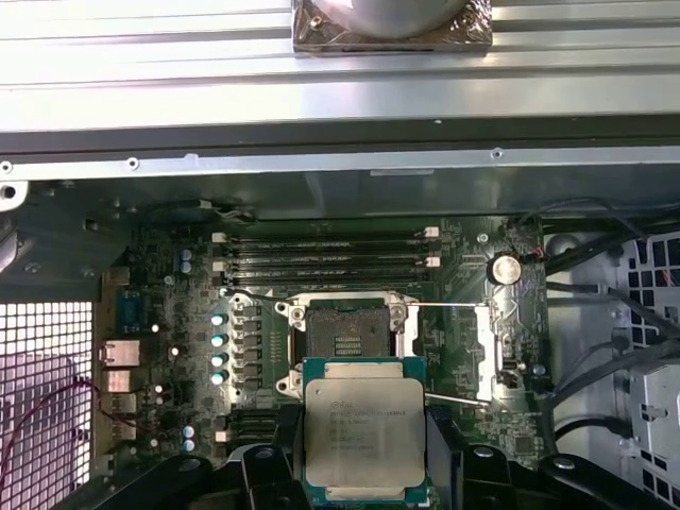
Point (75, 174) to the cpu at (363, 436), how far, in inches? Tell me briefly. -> 5.8 in or so.
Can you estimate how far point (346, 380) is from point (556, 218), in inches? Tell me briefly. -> Estimated: 9.5 in.
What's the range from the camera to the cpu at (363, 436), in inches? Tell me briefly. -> I'd say 6.0 in.
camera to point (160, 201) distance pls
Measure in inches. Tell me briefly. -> 9.8 in or so.
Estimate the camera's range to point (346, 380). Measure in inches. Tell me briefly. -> Maybe 6.0 in.
